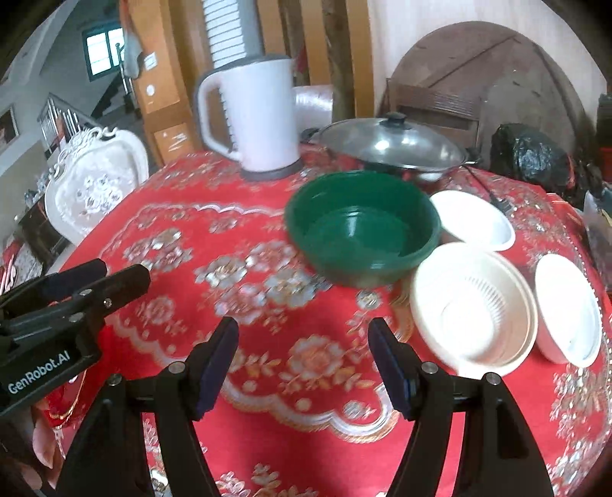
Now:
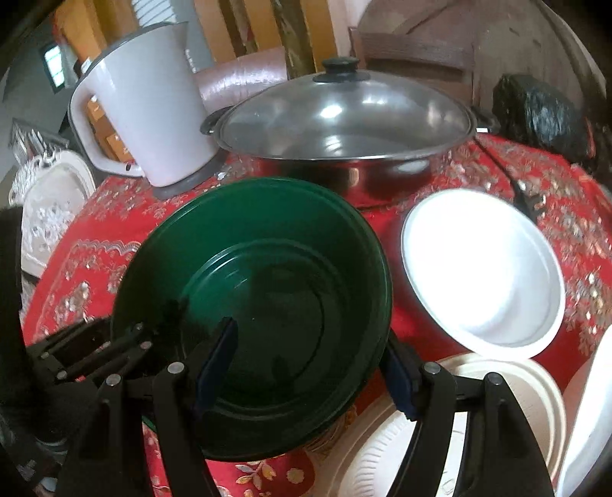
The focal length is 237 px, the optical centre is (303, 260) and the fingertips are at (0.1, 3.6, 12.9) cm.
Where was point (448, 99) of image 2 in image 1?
[454, 145]
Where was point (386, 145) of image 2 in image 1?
[417, 163]
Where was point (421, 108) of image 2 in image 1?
[437, 148]
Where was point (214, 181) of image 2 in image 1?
[298, 176]
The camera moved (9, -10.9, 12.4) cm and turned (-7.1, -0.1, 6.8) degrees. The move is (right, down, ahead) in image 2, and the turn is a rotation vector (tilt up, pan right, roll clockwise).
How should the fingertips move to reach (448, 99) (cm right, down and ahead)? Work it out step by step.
In image 1: (454, 145)
Lens distortion: too large to triangulate
Depth: about 17.6 cm
Right of the camera: about 15.8 cm
Down from the camera: about -17.5 cm
Offset = (right, down, depth) - fingertips = (15.8, -17.5, 17.6) - (0.1, 3.6, 12.9) = (15.7, -21.1, 4.7) cm
Would the fingertips close on that exact spot? no
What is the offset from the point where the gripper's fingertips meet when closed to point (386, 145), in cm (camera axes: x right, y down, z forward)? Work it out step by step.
In image 1: (417, 163)
Lens distortion: too large to triangulate
Depth: about 22.9 cm
Right of the camera: about 9.3 cm
Down from the camera: about -12.7 cm
Offset = (right, down, depth) - fingertips = (9.3, -12.7, 22.9) - (0.1, 3.6, 12.9) = (9.2, -16.3, 10.0) cm
Would the fingertips close on that exact spot? no
